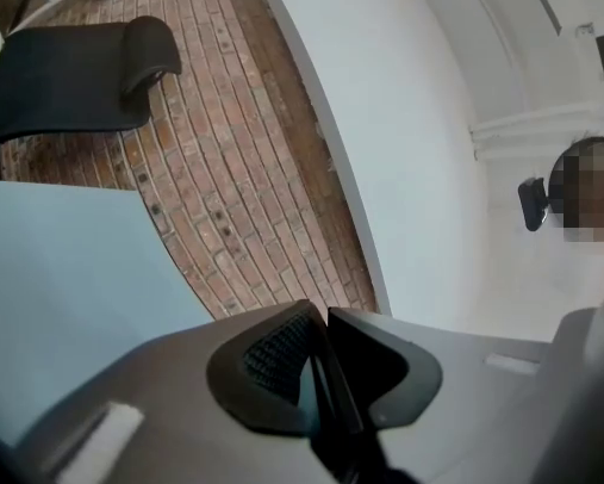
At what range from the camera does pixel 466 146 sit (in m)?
0.875

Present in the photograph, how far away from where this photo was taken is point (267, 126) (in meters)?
0.563

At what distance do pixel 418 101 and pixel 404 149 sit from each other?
0.333 metres

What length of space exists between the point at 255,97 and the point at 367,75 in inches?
17.74

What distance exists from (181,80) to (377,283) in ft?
3.738

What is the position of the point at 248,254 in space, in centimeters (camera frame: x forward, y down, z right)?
(64.4, 4.7, -19.3)

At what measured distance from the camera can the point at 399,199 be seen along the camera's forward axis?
671 millimetres

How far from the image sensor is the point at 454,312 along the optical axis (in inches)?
45.14

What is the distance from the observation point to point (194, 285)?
1.946ft

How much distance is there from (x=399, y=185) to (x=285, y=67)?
0.681 m

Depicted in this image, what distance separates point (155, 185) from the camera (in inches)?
18.84

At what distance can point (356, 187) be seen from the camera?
60.1 cm

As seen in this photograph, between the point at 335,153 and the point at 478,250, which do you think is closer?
the point at 335,153

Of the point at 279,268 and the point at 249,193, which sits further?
the point at 279,268

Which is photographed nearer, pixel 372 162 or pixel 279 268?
pixel 372 162

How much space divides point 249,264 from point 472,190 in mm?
1570

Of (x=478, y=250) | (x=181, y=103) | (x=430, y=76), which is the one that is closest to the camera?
(x=181, y=103)

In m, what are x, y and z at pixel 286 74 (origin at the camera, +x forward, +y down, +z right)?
(0.527, -0.648, -0.077)

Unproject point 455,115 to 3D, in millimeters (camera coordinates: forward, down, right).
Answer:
(777, -841, 1041)

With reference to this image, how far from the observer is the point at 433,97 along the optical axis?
0.662 m

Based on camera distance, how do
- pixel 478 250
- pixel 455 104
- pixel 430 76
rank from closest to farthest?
pixel 430 76
pixel 455 104
pixel 478 250

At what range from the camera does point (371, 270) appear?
2.626ft

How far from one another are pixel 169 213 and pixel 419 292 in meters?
1.182
